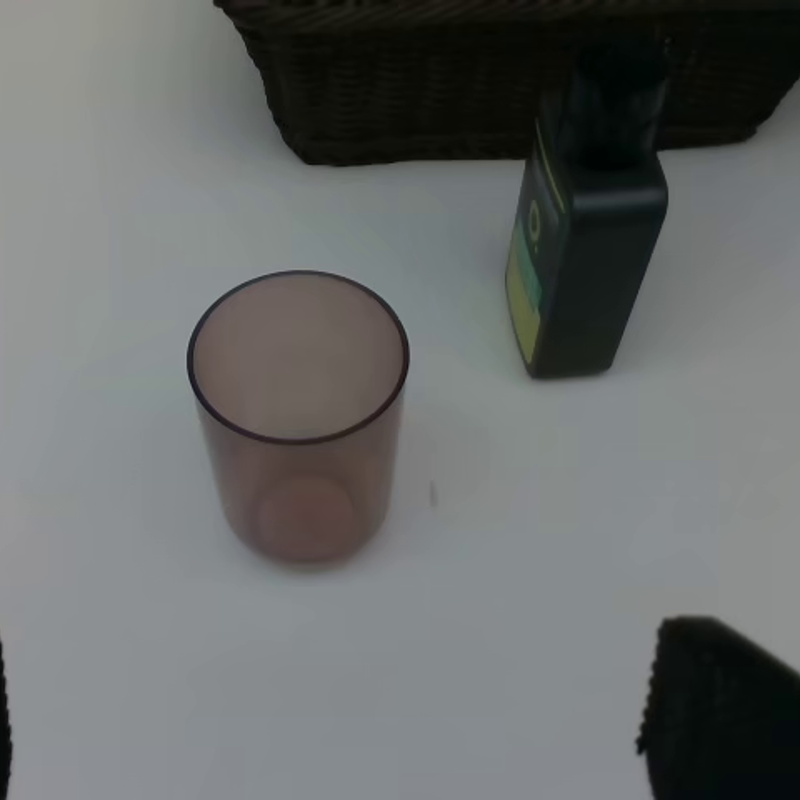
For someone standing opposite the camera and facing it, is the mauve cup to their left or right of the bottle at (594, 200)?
right
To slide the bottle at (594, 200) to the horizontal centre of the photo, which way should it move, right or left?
left
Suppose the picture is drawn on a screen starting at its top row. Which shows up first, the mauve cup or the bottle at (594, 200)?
the bottle
